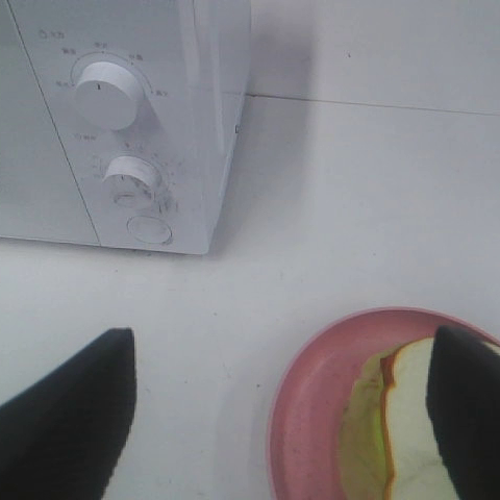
Operator: To drag the sandwich at (399, 407) toward the middle of the image, which side of it do you hold, right or left?
Options: left | right
Robot: left
Operator: When the gripper slides sideways to push the sandwich at (399, 407), which side of the gripper trails, right or left, from the camera's view?
Options: left | right
Robot: left
